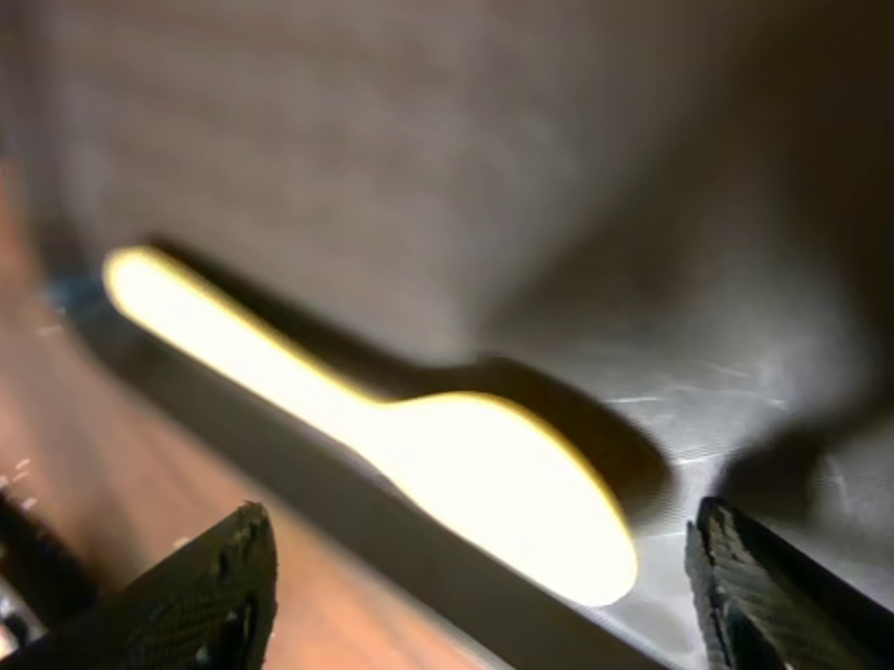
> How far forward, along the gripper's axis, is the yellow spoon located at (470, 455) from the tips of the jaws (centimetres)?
~2 centimeters
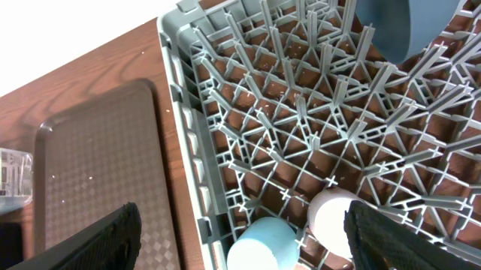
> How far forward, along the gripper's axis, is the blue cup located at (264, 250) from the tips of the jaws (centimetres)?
~11 centimeters
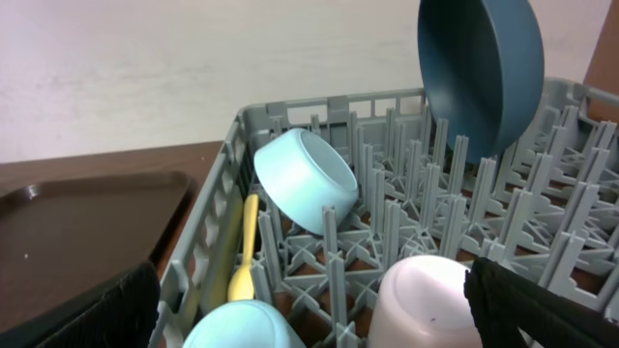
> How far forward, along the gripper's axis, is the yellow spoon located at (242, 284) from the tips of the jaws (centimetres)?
~14 centimeters
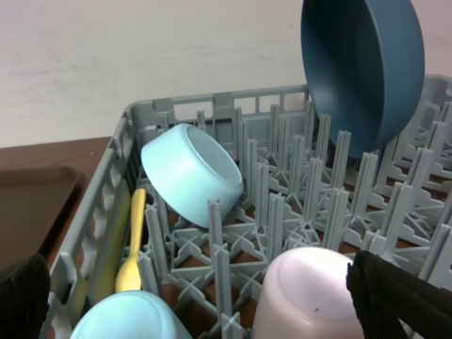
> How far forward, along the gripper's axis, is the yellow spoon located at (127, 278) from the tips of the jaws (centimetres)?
~14 centimeters
